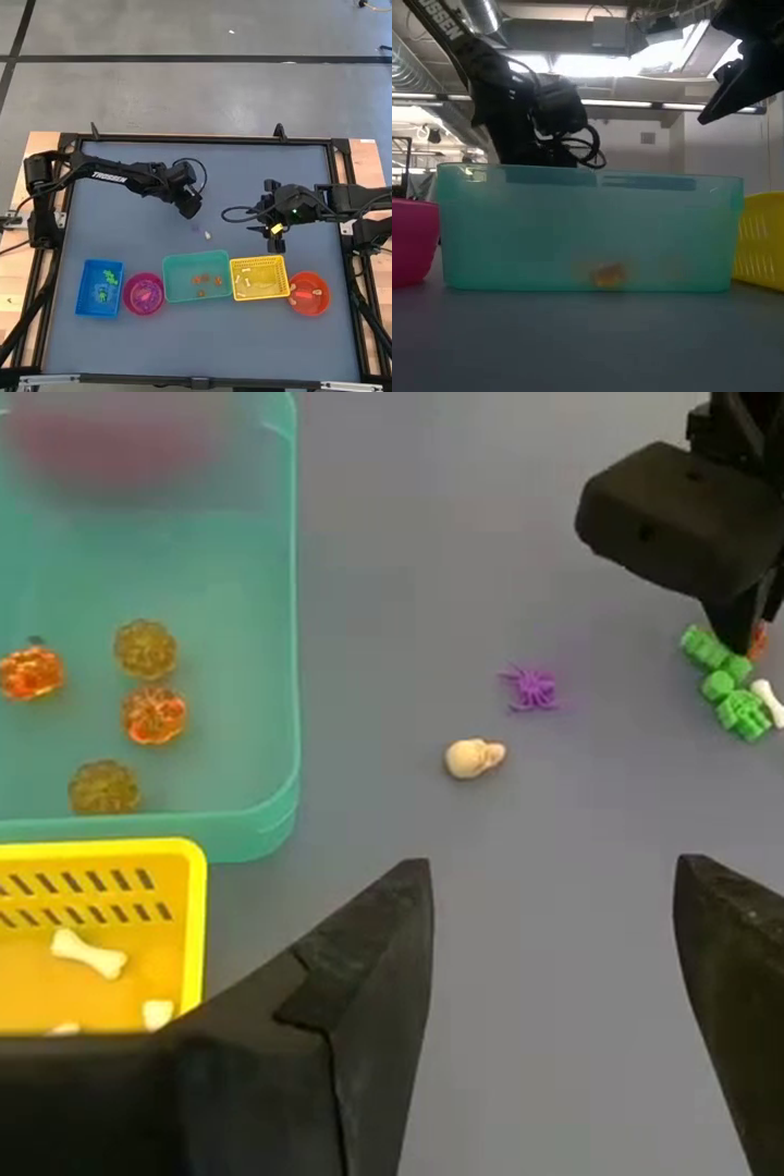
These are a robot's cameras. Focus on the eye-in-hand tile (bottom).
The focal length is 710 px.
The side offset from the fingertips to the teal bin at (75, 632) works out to 18.1 centimeters left.
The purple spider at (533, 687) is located 20.9 centimeters from the end effector's fingertips.
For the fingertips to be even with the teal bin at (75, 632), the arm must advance 20.2 centimeters.
